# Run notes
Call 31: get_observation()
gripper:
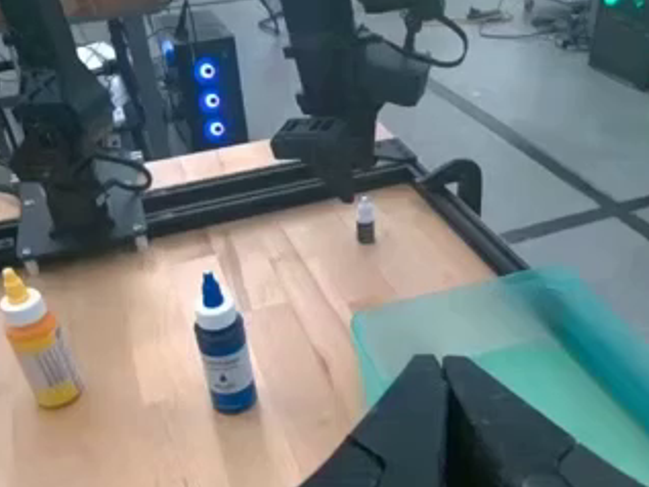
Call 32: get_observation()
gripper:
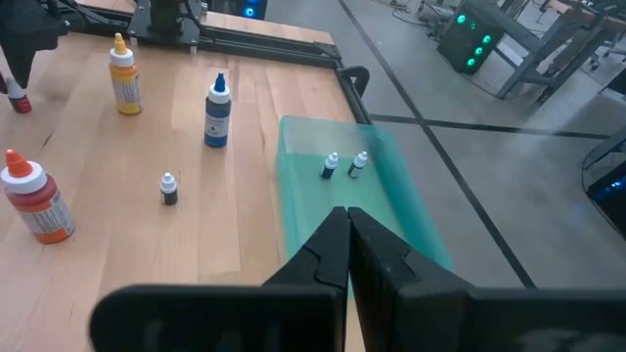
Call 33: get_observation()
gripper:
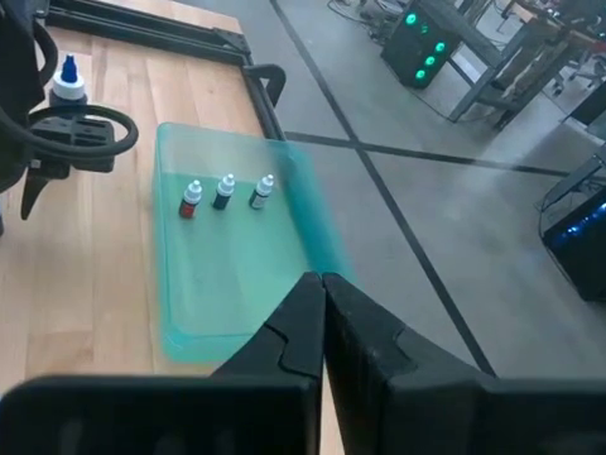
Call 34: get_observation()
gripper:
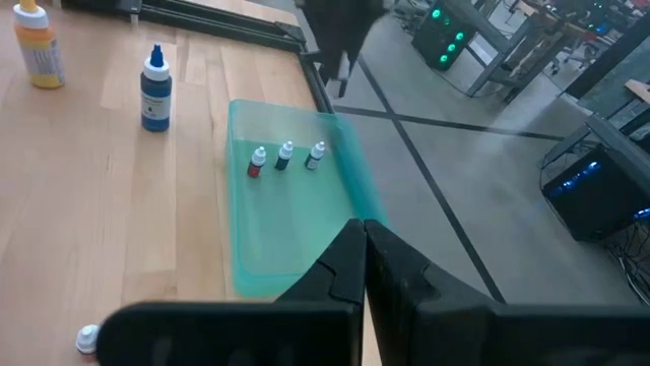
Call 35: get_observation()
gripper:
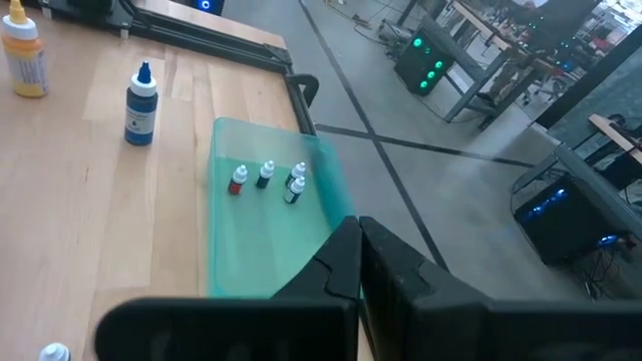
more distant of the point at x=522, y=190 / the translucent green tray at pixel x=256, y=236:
point at x=522, y=190
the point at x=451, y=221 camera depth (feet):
7
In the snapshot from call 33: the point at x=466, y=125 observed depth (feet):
12
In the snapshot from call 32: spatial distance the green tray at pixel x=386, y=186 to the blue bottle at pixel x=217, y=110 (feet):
1
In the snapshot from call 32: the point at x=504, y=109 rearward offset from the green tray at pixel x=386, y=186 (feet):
8
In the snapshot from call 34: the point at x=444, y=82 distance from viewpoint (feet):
11
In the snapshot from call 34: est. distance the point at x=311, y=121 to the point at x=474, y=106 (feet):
10
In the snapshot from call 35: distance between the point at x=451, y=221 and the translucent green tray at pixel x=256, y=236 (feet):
7
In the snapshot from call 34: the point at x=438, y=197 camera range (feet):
7
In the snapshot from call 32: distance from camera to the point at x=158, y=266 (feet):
1
